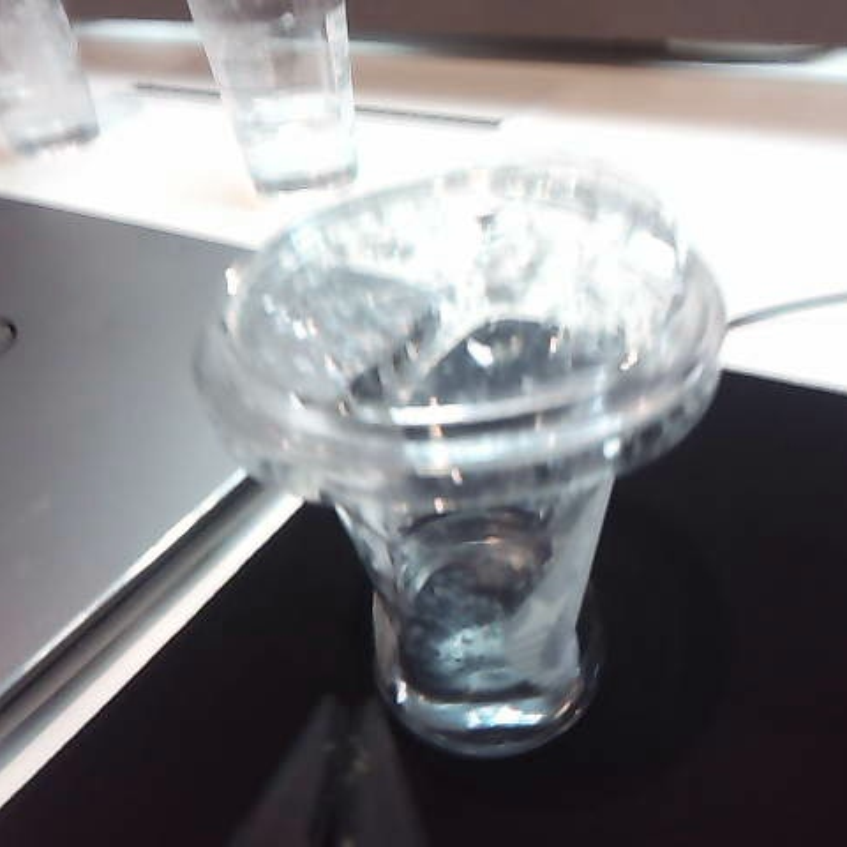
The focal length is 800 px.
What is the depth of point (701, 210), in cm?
40.0
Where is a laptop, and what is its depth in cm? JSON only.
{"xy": [44, 466], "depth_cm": 26.5}
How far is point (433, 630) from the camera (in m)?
0.147
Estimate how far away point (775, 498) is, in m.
0.238
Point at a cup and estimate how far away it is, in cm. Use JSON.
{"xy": [276, 52], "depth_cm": 41.2}
